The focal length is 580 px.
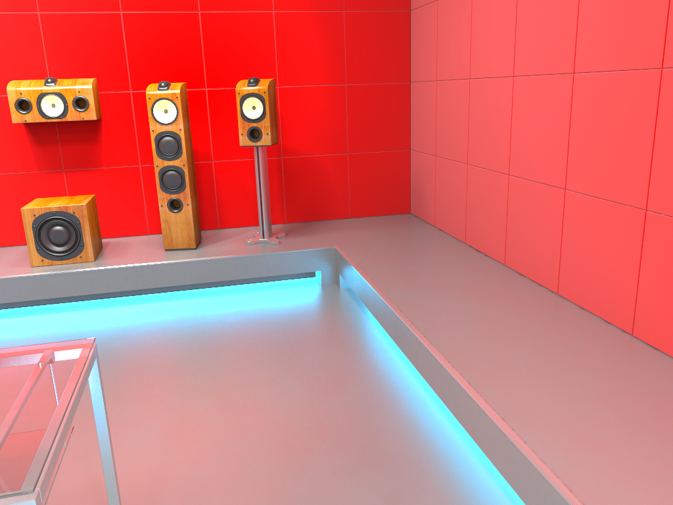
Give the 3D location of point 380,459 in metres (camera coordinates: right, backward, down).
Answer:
(0.15, -1.99, 0.70)

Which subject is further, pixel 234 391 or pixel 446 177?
pixel 446 177

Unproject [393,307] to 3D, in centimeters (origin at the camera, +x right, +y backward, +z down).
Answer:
(26, -266, 25)

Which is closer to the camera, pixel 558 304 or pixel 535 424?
pixel 535 424

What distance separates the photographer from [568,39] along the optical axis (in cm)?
250

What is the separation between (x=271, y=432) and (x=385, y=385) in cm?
56

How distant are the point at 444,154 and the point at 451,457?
2352 millimetres

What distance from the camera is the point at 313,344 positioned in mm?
2905

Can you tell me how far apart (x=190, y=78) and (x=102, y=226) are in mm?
1208

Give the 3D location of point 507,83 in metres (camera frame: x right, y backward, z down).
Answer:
(0.88, -3.02, -0.88)

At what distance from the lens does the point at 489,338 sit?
2308mm

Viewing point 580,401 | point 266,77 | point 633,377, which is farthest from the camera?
point 266,77

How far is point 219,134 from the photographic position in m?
4.14

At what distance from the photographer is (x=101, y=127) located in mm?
3956

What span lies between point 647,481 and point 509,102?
6.77 feet

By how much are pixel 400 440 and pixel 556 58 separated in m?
1.78

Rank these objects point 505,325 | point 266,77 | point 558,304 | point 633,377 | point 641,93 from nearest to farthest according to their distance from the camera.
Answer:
1. point 633,377
2. point 641,93
3. point 505,325
4. point 558,304
5. point 266,77

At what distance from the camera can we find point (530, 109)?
284cm

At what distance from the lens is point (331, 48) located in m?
4.17

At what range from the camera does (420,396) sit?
238 cm

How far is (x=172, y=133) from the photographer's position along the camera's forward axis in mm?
3564

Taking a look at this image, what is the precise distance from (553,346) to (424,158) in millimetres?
2267

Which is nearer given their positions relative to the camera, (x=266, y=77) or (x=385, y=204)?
(x=266, y=77)
